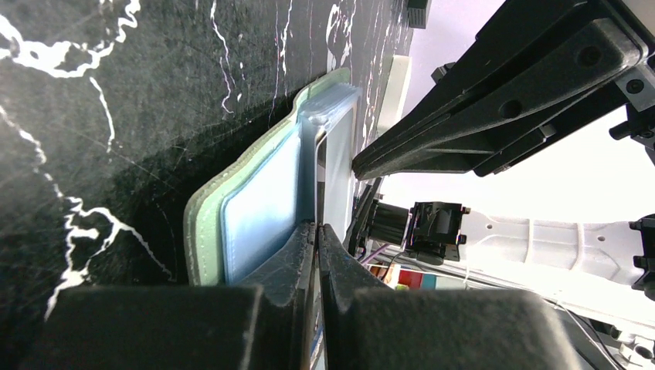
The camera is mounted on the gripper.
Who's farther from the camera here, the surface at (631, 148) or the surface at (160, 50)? surface at (631, 148)
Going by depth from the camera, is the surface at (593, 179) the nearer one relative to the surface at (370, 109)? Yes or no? No
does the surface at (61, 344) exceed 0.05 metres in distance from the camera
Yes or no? No
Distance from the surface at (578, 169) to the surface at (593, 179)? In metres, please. 0.036
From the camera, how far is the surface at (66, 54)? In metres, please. 0.051
